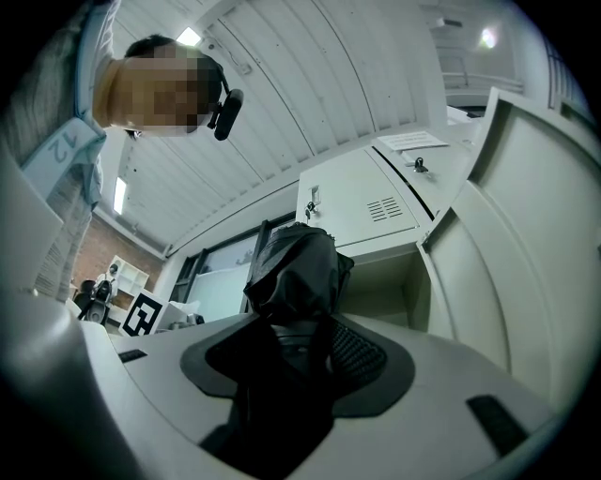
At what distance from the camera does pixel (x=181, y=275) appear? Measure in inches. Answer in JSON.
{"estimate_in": 118.4}
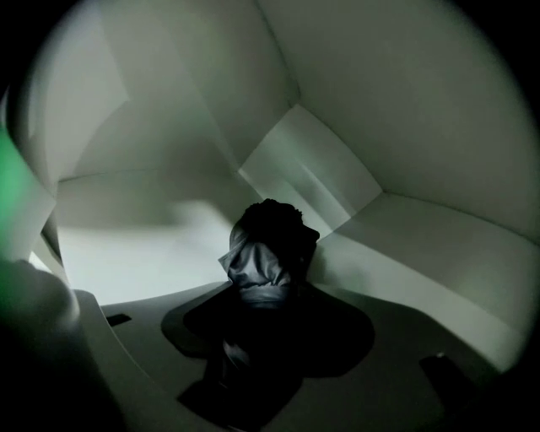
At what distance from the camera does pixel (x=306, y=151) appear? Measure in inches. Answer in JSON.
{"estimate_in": 10.1}
